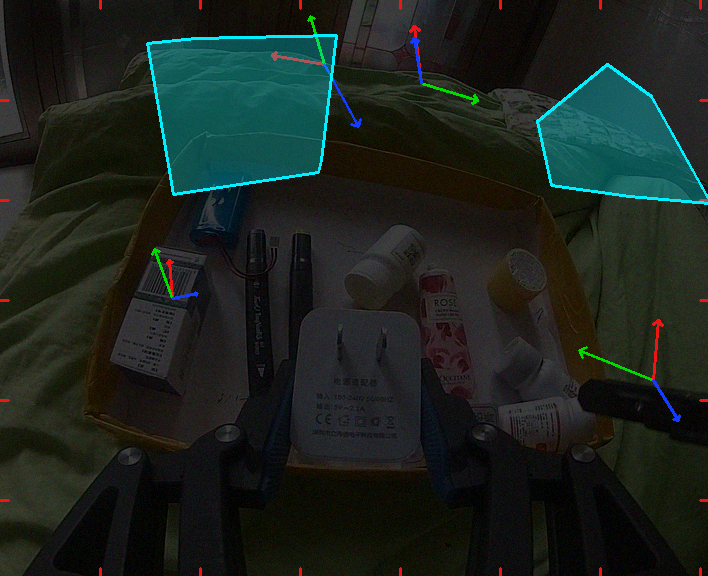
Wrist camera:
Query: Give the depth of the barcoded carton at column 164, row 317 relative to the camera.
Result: 6.0 inches
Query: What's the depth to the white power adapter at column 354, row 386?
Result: 3.9 inches
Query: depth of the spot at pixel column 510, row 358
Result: 7.8 inches
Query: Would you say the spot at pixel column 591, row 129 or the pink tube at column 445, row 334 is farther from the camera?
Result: the spot at pixel column 591, row 129
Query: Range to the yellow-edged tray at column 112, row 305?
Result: 5.7 inches
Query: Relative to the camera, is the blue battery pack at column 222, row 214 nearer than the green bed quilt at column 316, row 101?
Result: yep
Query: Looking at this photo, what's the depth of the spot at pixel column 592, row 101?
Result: 29.3 inches
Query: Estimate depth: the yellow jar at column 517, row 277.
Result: 8.9 inches
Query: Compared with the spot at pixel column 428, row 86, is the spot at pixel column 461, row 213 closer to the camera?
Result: yep
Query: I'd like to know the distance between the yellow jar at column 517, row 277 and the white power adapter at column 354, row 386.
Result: 7.0 inches
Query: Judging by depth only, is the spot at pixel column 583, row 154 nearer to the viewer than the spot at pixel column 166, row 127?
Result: nope
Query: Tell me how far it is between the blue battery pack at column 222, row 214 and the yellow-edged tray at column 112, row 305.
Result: 4.0 inches
